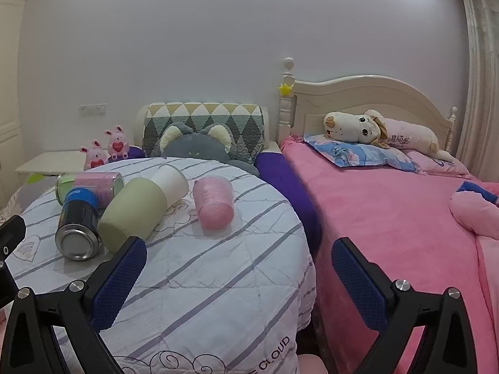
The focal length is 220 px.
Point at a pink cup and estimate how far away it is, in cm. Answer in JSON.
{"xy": [212, 191], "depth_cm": 32.7}
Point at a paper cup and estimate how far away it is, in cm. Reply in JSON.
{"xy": [170, 180], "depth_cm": 34.7}
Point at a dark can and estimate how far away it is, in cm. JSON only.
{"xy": [76, 235], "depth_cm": 21.6}
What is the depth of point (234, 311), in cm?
19.7
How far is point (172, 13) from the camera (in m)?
1.006
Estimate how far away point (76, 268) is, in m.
0.215
